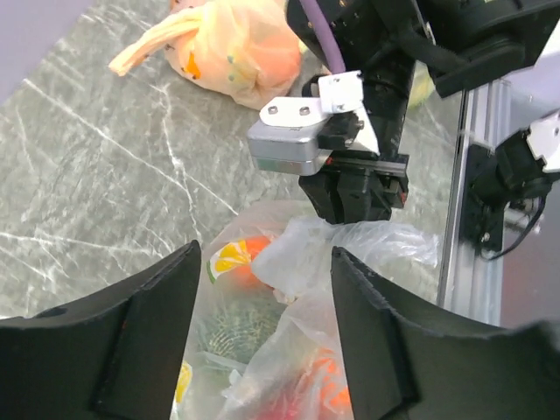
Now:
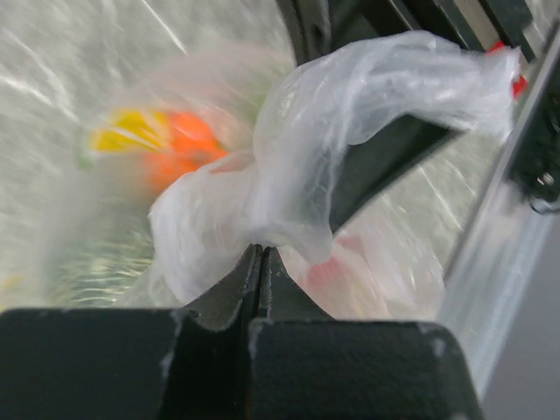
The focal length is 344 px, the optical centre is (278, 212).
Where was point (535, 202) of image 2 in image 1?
[486, 253]
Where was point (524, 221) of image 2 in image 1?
[483, 268]
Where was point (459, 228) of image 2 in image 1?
[437, 283]
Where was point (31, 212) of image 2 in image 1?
hidden
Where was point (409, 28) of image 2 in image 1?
moved
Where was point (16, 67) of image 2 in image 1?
[146, 243]
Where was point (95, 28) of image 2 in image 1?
[184, 211]
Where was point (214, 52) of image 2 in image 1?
[252, 207]
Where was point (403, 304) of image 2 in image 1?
hidden
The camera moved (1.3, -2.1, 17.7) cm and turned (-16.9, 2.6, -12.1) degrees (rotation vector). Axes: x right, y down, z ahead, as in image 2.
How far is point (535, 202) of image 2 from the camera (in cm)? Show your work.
Match in image 1: (486, 253)
Lens distortion: small
Corrected for the turn = (486, 253) rotated by (16.9, -2.6, 12.1) degrees = (461, 192)
Shift in x = 461 - 535 = -74 px
Pixels from centre = 461 - 278 = 183 px
Depth = (focal length * move right - pixels from centre * move ahead) / shift = (344 * 1.3 - 183 * 17.7) / (-74) = (447.2 - 3239.1) / (-74) = -2791.9 / (-74) = 37.7 cm
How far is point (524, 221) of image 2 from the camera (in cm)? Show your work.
Match in image 1: (483, 268)
Lens distortion: small
Corrected for the turn = (483, 268) rotated by (16.9, -2.6, 12.1) degrees = (453, 205)
Shift in x = 453 - 524 = -71 px
Pixels from centre = 453 - 278 = 175 px
Depth = (focal length * move right - pixels from centre * move ahead) / shift = (344 * 1.3 - 175 * 17.7) / (-71) = (447.2 - 3097.5) / (-71) = -2650.3 / (-71) = 37.3 cm
